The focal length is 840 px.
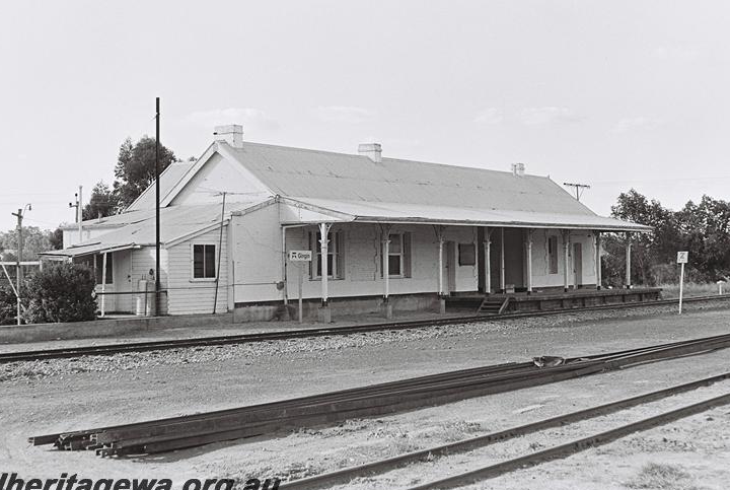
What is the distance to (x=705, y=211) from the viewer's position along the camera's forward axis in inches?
2329

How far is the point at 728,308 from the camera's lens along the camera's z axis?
32.1 m

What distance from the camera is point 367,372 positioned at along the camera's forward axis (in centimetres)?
1474

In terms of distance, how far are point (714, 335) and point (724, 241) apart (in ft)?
130

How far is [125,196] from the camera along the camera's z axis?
5239 centimetres

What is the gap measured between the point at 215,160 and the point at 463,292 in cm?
1088

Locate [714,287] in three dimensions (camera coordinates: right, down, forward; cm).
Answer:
(1929, 235, 4700)

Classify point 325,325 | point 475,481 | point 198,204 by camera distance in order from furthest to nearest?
1. point 198,204
2. point 325,325
3. point 475,481

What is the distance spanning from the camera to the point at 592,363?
49.2 ft

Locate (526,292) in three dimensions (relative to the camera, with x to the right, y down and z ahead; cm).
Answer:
(648, 191, 3400)

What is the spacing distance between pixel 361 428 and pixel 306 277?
16.7 meters

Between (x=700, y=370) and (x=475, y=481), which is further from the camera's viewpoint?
(x=700, y=370)

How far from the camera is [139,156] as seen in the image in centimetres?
5236

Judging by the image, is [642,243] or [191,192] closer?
[191,192]

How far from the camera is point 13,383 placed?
42.6 ft

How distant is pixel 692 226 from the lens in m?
58.3

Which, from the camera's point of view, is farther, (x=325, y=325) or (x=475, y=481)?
(x=325, y=325)

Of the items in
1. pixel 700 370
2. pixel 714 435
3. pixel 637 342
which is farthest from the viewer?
pixel 637 342

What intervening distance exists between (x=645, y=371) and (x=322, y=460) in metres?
8.50

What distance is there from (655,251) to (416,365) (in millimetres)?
47039

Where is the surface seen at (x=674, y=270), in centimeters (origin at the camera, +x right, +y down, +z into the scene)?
(2054, 168, 5637)

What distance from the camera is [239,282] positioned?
24.6 meters

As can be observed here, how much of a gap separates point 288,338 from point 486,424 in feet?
32.0
